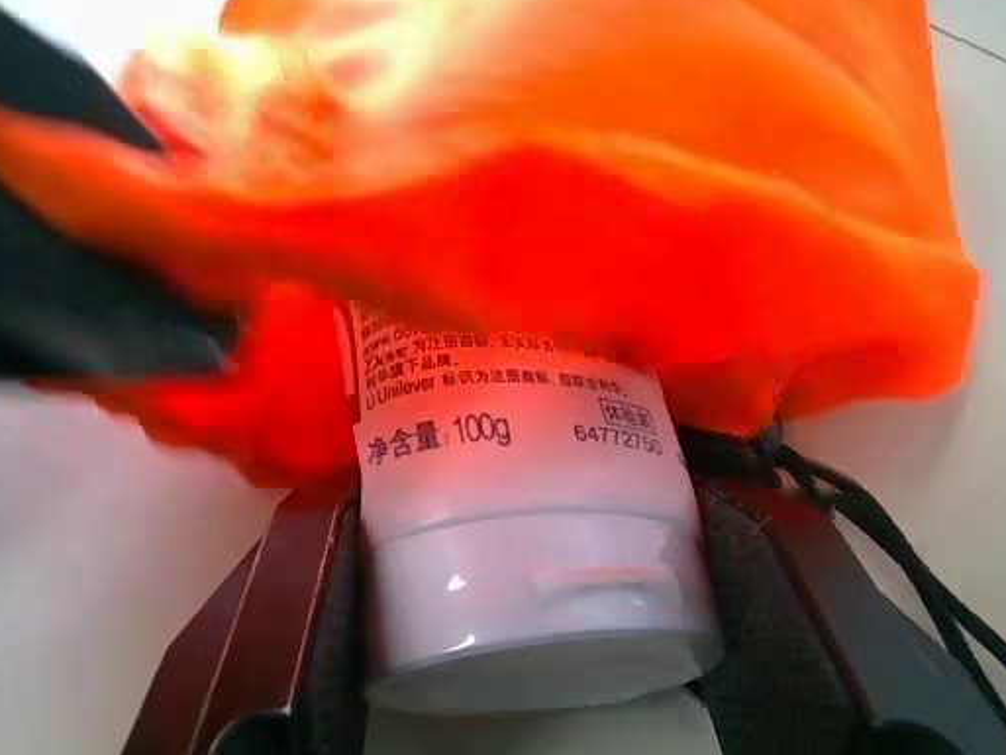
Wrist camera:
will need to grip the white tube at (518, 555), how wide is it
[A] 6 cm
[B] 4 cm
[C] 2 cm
[B] 4 cm
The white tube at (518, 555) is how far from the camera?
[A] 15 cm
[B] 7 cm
[B] 7 cm
